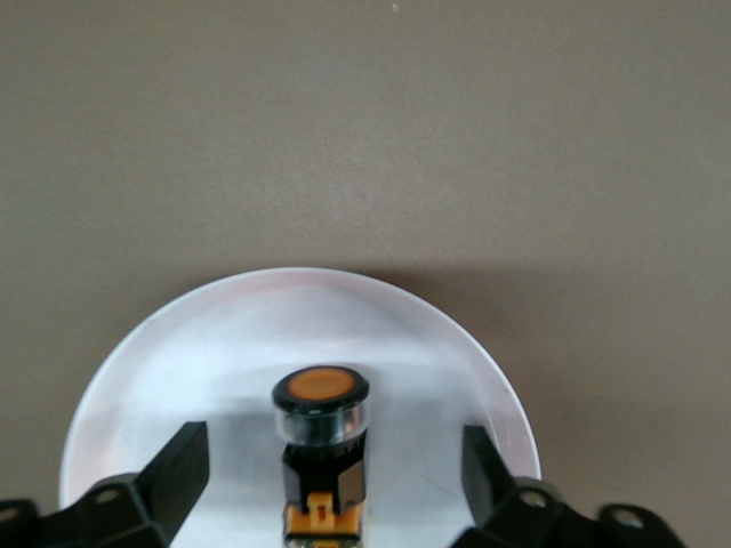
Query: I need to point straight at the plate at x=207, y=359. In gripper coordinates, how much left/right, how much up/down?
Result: left 0.054 m, up 0.024 m
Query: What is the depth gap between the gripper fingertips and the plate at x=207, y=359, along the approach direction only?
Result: 0.018 m
